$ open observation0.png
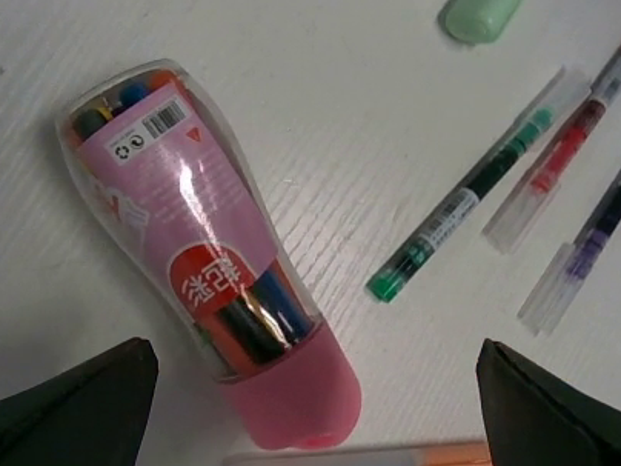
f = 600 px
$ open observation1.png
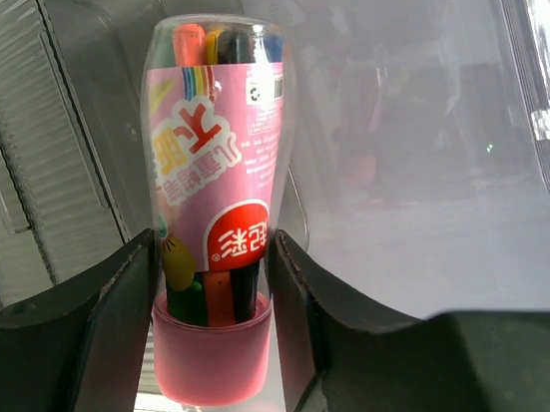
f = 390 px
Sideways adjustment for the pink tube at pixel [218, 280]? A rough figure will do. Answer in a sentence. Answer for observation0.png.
To line the gripper up with the pink tube at pixel [218, 280], it needs to move 0.03 meters left.
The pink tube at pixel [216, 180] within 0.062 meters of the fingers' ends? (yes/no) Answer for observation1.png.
Yes
